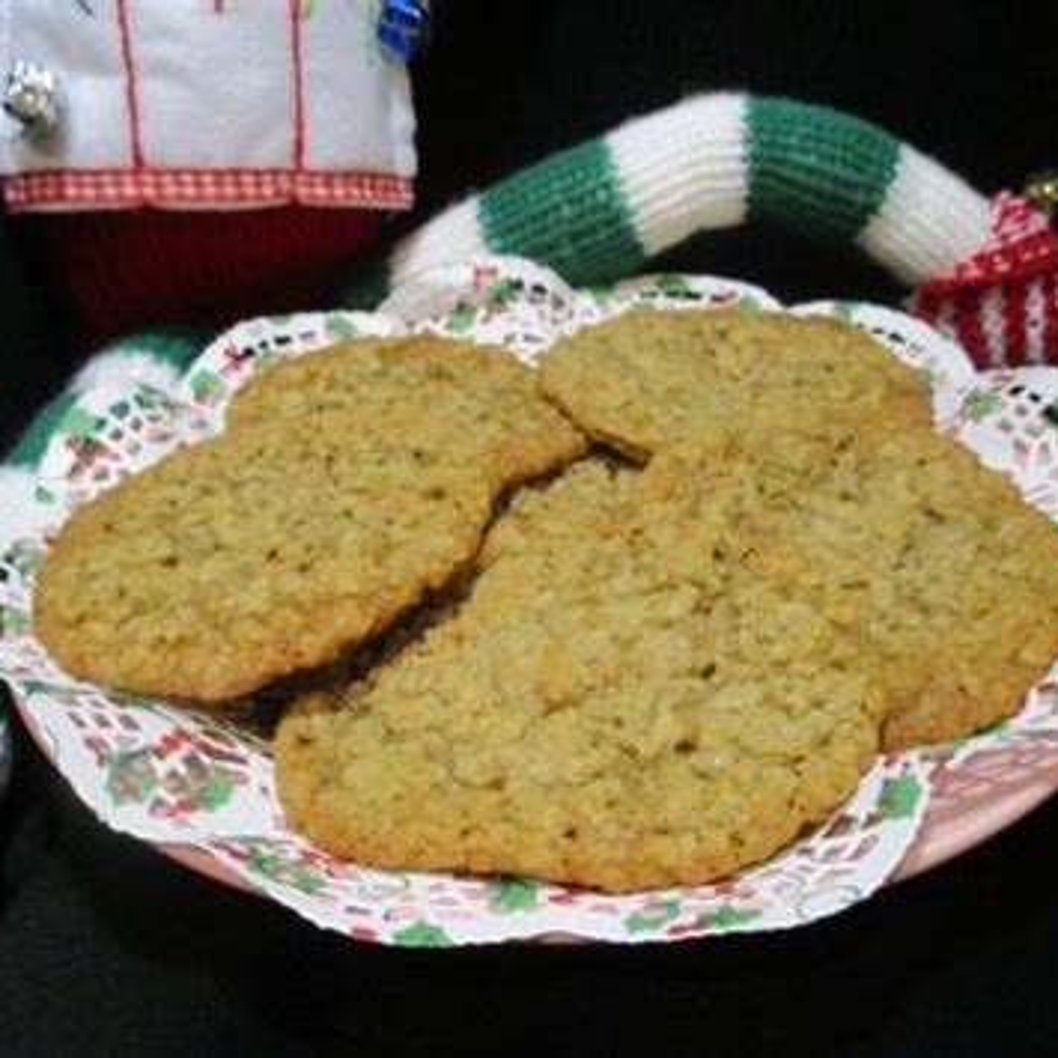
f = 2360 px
The distance separating the pink ceramic plate near (949, 803) and the golden brown cookie near (591, 707) is roughly 6 cm.
The distance between the camera and the golden brown cookie near (591, 707) comes out to 41 cm.
The longest measurement of the golden brown cookie near (591, 707) is around 10 cm.
